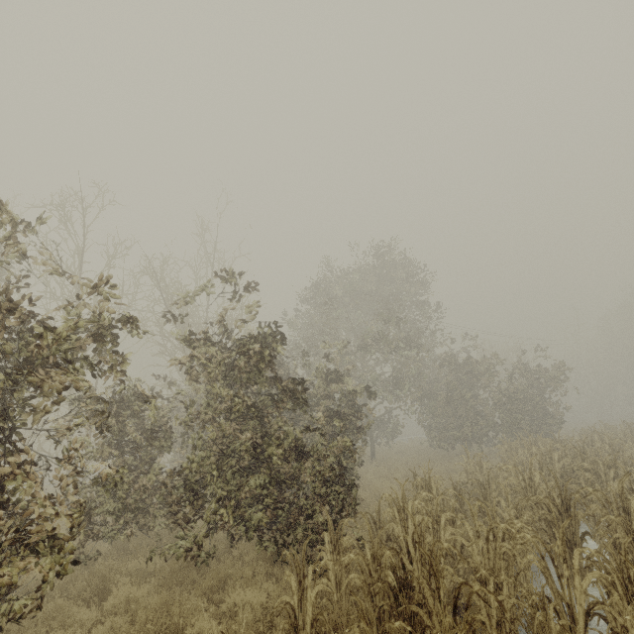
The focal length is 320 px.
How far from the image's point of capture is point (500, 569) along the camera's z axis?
4.79 m

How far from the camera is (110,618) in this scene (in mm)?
4969

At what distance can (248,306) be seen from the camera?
23.0 feet

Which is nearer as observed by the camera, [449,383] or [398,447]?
[449,383]

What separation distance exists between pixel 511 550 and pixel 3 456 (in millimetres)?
7190

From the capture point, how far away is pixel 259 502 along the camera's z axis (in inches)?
293

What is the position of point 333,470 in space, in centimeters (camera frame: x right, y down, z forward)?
(33, 313, 648)

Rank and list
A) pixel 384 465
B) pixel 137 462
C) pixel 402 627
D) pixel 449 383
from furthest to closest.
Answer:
pixel 449 383, pixel 384 465, pixel 137 462, pixel 402 627

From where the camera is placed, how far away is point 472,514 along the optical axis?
4945 mm

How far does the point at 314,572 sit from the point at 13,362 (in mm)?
6032

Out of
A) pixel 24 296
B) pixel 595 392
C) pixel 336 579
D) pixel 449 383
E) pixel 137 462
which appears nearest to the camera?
pixel 24 296

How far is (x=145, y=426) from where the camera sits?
29.1 ft

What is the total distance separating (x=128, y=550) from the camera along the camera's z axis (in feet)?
26.1

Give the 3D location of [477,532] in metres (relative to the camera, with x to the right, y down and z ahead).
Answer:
(2.47, 3.30, 4.86)

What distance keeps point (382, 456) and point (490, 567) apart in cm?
1704

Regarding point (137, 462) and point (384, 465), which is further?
point (384, 465)

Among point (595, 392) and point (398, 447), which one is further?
point (595, 392)

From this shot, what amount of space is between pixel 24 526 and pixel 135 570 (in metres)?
4.44

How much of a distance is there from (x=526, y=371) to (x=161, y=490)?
2060 centimetres

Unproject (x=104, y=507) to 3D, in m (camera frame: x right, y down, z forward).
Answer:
(-4.57, 4.10, 6.81)

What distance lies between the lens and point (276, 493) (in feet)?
25.2

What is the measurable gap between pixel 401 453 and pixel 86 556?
18970 mm

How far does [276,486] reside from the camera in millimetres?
7887
